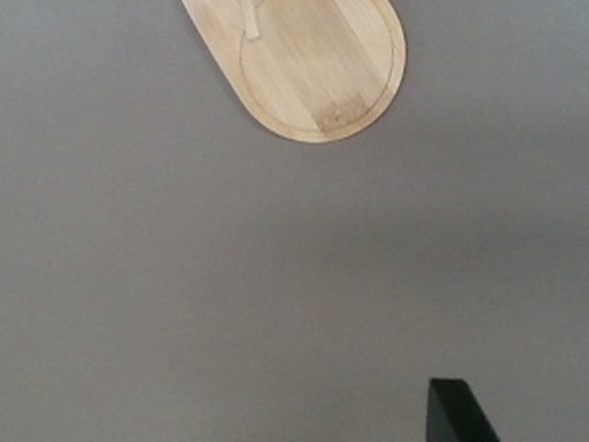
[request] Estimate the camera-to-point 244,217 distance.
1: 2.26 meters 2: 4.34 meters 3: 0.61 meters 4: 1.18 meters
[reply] 3
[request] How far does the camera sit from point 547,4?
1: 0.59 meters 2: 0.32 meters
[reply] 1
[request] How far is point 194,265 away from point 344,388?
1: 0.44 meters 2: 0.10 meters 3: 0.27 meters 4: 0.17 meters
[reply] 4
